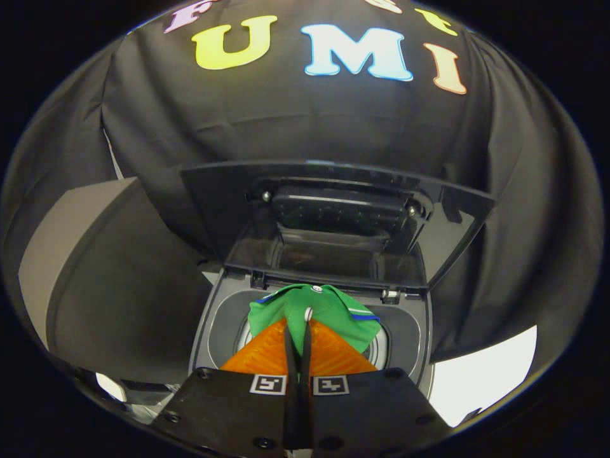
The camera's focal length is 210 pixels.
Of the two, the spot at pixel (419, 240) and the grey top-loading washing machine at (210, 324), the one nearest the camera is the spot at pixel (419, 240).
